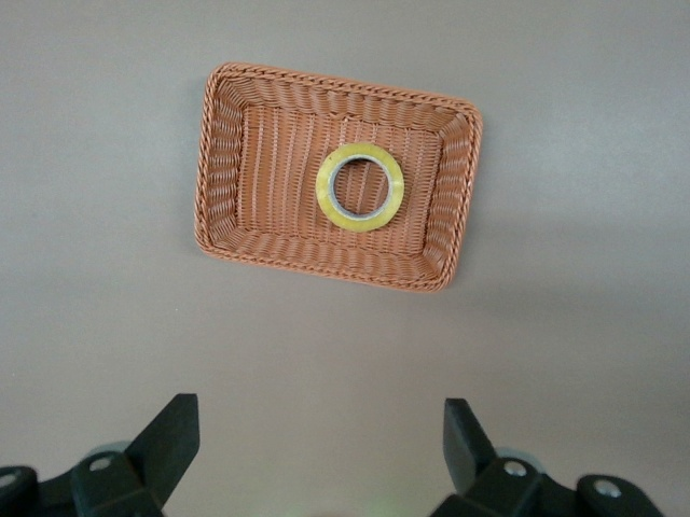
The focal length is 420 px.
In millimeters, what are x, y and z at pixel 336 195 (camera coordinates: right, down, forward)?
(-16, -95, 587)

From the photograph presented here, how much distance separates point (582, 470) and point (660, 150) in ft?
1.62

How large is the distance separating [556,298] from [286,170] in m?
0.43

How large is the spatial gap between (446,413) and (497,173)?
49.6 cm

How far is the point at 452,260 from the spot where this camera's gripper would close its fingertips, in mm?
410

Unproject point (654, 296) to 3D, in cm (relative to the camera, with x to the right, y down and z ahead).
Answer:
(44.4, 4.9, 60.0)

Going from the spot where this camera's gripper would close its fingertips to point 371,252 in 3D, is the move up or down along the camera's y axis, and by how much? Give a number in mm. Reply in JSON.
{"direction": "up", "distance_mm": 77}

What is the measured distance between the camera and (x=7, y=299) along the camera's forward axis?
63.6 cm

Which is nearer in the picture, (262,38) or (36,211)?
(262,38)

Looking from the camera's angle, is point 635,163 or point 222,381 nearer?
point 635,163

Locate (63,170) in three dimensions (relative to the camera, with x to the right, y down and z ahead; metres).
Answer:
(-0.410, -0.133, 0.595)

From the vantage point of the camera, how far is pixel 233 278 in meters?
0.62

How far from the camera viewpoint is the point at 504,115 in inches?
22.06

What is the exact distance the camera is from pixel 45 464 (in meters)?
0.69

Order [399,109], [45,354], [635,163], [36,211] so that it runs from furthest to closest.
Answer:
[45,354]
[36,211]
[635,163]
[399,109]

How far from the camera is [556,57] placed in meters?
0.54

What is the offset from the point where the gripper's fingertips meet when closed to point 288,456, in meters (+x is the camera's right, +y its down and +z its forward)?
(-0.086, 0.248, 0.505)

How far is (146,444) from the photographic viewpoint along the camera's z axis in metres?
0.12

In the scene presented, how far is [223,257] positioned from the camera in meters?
0.55

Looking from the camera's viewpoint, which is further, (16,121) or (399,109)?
(16,121)

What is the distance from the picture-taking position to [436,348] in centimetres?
62.7

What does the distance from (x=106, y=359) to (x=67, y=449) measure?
18.1 centimetres

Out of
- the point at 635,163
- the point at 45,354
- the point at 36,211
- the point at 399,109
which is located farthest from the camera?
the point at 45,354

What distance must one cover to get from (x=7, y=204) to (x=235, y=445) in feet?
1.64

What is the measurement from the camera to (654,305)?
602mm

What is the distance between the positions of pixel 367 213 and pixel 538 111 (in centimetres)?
26.8

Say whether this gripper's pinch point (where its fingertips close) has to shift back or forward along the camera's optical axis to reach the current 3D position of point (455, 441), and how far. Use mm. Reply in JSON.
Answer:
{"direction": "back", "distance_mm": 30}
